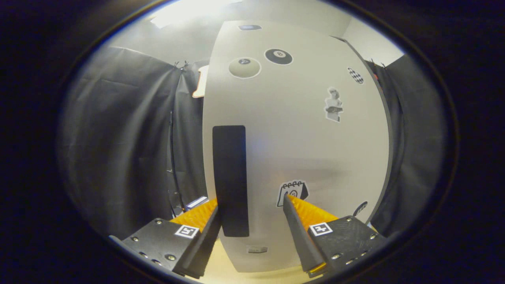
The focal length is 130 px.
For a two-finger grasp, how wide is the dark vertical handle seen at (229, 134)?
[1] 1.4 cm
[2] 3.0 cm
=> [2] 3.0 cm
What's the camera depth reading for the dark vertical handle seen at (229, 134)?
[1] 11.3 cm
[2] 7.0 cm
=> [1] 11.3 cm
